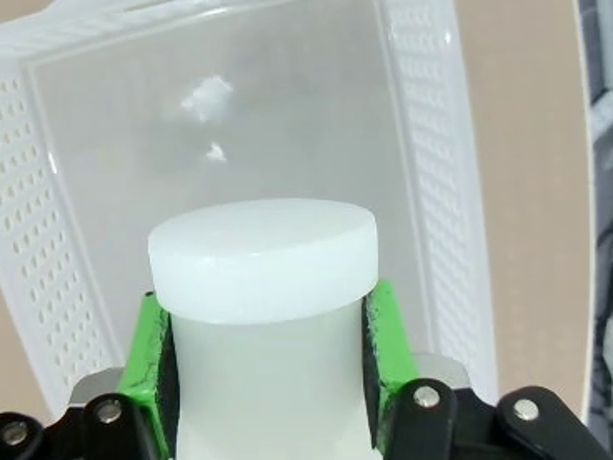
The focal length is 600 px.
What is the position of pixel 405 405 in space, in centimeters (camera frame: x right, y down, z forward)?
(1.8, 3.1, 10.3)

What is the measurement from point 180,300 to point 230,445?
0.035m

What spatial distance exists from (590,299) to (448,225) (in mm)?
144

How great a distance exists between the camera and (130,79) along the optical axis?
0.291m

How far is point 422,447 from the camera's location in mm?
93

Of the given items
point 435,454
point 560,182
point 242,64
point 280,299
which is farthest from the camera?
point 560,182

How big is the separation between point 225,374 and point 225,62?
20.4 cm

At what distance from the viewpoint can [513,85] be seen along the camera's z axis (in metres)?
0.311

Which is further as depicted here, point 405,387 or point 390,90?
point 390,90

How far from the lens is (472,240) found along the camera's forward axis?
0.257m

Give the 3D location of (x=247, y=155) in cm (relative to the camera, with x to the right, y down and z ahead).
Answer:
(-3.0, -3.8, 30.9)

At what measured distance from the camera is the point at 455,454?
0.101m

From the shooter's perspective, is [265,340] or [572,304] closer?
[265,340]

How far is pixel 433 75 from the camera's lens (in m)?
0.249

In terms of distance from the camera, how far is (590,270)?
0.353 metres

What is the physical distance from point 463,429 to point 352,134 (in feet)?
0.735

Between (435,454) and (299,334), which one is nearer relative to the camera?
(435,454)

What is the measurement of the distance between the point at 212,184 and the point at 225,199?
0.011 m

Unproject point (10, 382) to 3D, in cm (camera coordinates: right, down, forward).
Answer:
(-18.4, 9.9, 34.3)

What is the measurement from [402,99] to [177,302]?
0.695 feet

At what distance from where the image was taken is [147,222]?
0.316 m

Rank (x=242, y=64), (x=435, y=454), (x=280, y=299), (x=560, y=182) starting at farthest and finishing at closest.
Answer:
1. (x=560, y=182)
2. (x=242, y=64)
3. (x=280, y=299)
4. (x=435, y=454)

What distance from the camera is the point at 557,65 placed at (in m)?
0.309
